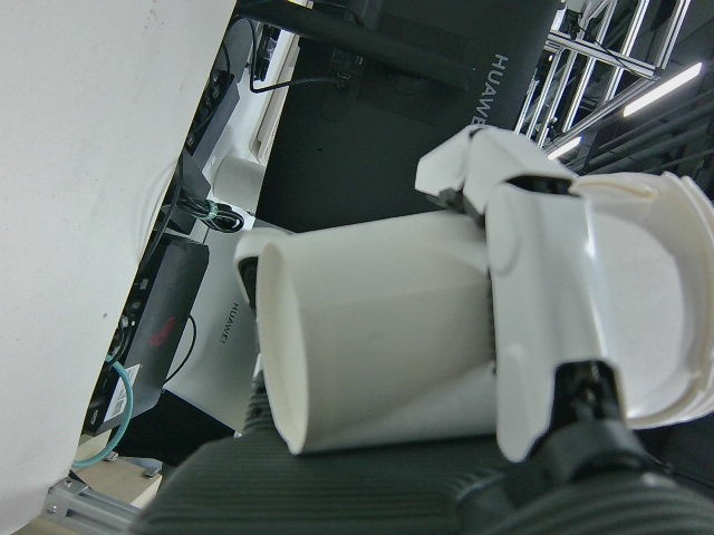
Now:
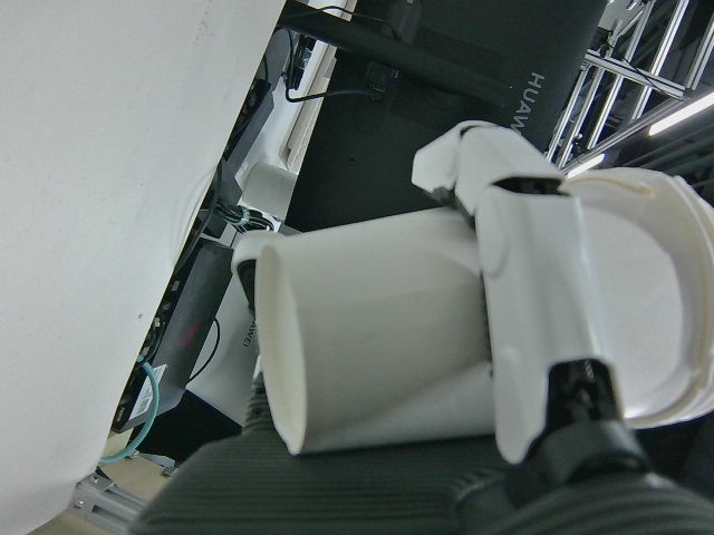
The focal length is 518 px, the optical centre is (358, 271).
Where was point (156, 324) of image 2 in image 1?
[124, 324]
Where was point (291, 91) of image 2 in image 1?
[257, 82]
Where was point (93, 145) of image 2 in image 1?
[37, 140]
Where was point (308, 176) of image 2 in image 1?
[277, 168]
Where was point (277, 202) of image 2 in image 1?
[247, 195]
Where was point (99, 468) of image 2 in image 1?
[73, 472]
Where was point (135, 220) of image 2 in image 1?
[91, 217]
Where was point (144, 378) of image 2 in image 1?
[117, 379]
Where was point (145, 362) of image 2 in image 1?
[116, 363]
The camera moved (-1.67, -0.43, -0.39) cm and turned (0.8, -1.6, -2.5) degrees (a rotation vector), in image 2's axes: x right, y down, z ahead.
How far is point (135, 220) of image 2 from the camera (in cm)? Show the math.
Same point in image 1: (91, 217)
Lens distortion: small
Corrected for the turn = (91, 217) rotated by (-0.8, 1.6, 2.5) degrees = (112, 214)
Shift in x = 112 - 135 = -23 px
Pixels from centre = 112 - 358 = -246 px
Depth = (focal length × move right - pixels from centre × move ahead) / shift = (518 × (-1.67) - (-246) × (-0.39)) / (-23) = (-865.06 - 95.94) / (-23) = -961 / (-23) = 41.8 cm
